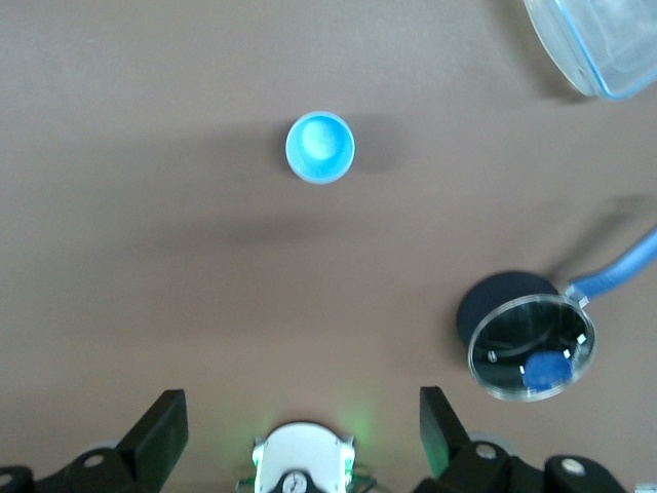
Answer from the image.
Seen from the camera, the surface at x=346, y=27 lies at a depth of 457 millimetres.
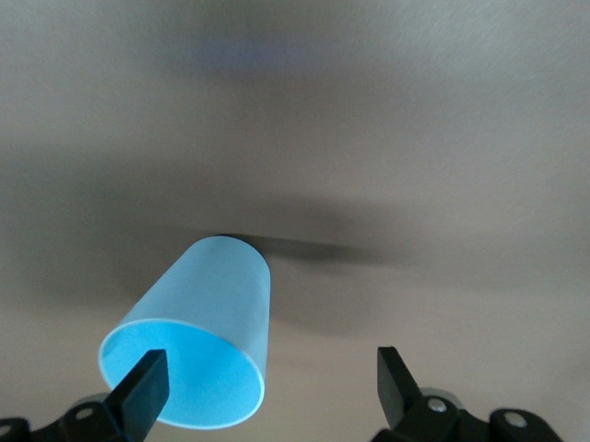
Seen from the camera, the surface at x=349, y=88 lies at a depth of 169 millimetres.
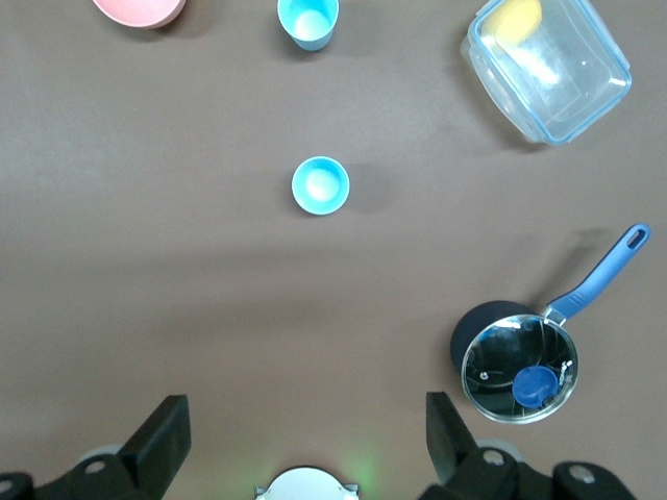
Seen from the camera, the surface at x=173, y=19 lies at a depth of 555 millimetres.
